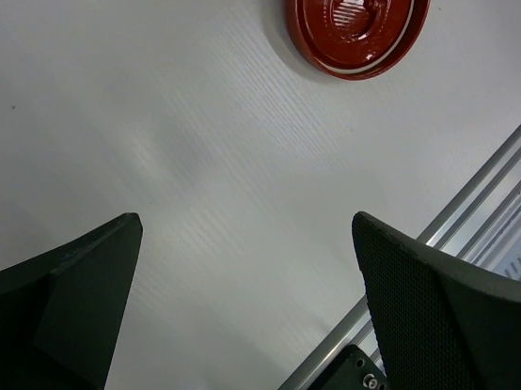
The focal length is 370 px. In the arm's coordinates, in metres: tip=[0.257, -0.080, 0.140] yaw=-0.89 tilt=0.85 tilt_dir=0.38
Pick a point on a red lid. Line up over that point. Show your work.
Red lid: pixel (358, 6)
Spot straight below the gripper: (189, 190)
Offset right in the picture ≈ 0.132 m
Offset up in the picture ≈ 0.140 m
Picture right, in the arm's axes = (cos(yaw), sin(yaw)) = (cos(-0.89), sin(-0.89)) = (0.629, -0.777)
Picture up, in the arm's axes = (-sin(yaw), cos(yaw)) = (0.777, 0.629)
Move = offset right × picture right + offset up × picture up = 0.132 × (0.629, -0.777) + 0.140 × (0.777, 0.629) = (0.192, -0.015) m
Goal = tip + move = (0.257, -0.080) + (0.192, -0.015) = (0.449, -0.095) m
Length of the move = √(0.192² + (-0.015)²) = 0.193 m
Lined up to begin with (within 0.02 m)? 0.193 ≥ 0.02, so no
